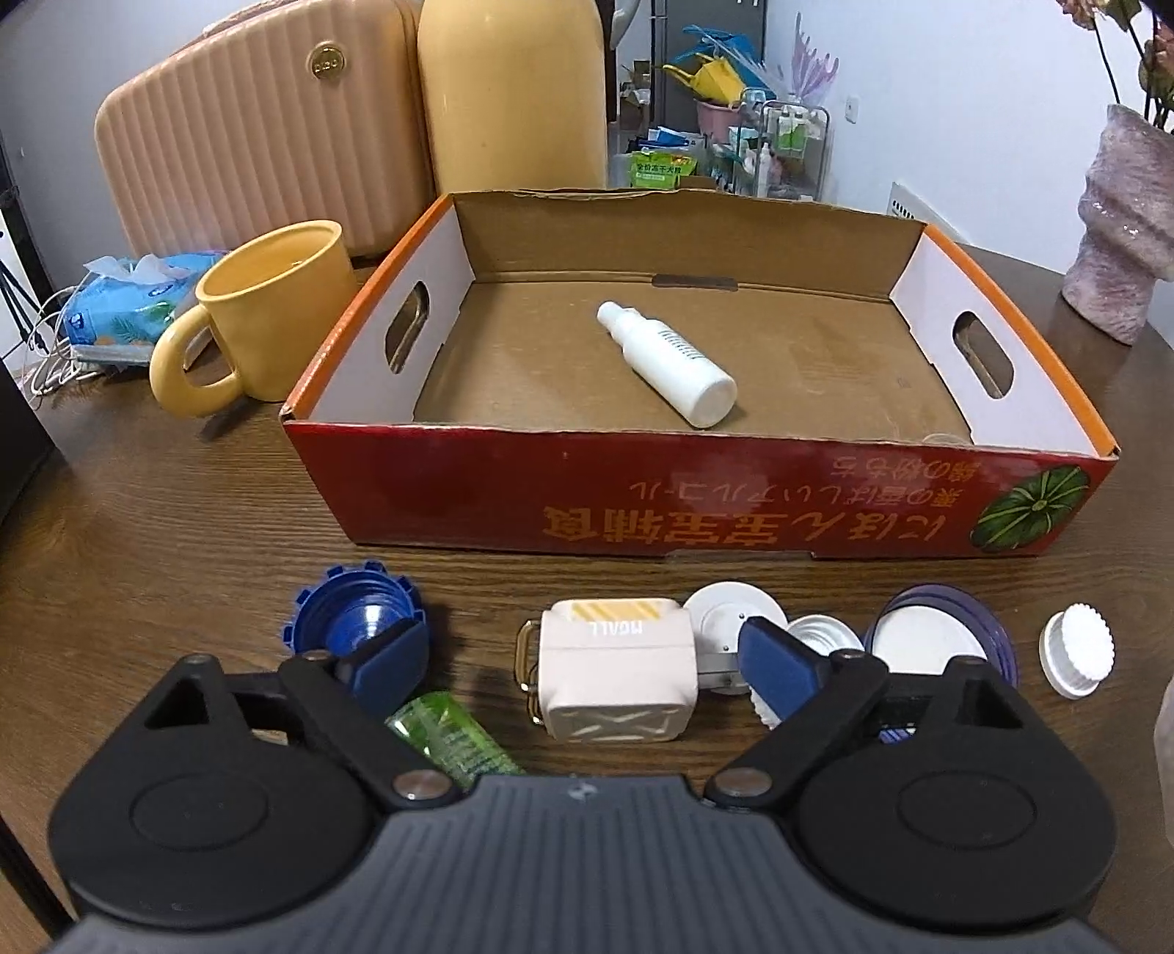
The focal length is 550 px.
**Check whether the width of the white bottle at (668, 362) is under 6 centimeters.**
yes

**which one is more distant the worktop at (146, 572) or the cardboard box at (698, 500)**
the worktop

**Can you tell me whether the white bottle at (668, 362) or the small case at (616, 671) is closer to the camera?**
the small case

